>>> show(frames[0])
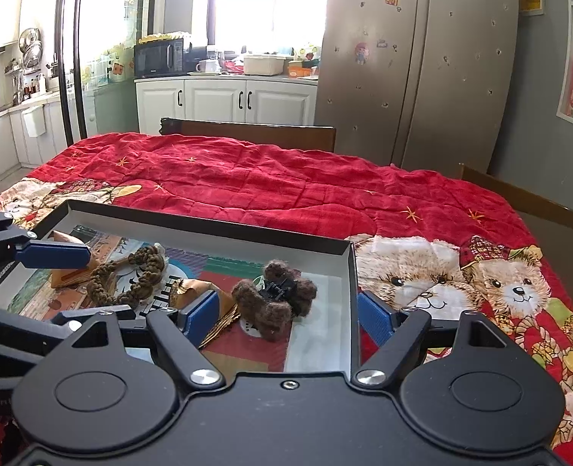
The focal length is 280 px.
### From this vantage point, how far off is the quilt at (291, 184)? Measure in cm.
38.6

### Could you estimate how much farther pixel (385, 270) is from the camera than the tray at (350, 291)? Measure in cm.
5.9

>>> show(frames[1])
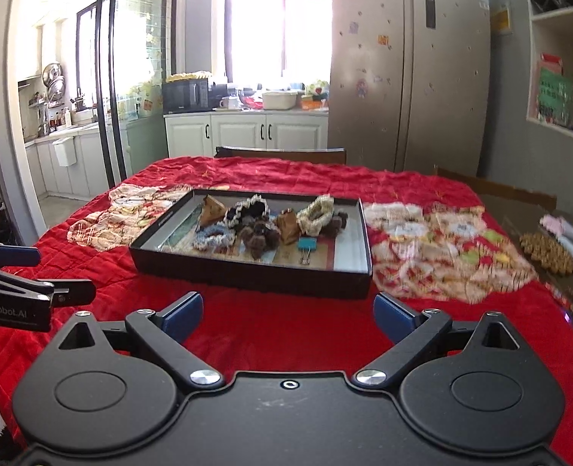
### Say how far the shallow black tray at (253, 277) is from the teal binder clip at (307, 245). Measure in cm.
11.1

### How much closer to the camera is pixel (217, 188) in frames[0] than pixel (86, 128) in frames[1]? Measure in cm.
176.2

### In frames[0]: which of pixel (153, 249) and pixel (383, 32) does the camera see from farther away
pixel (383, 32)

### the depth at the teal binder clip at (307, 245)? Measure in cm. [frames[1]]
41.1

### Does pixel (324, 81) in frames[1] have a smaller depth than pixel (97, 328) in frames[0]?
no

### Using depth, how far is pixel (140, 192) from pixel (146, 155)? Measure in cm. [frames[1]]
185.2

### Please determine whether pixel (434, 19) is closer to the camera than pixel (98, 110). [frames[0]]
yes

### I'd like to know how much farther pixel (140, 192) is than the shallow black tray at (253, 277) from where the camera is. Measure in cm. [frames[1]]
29.3

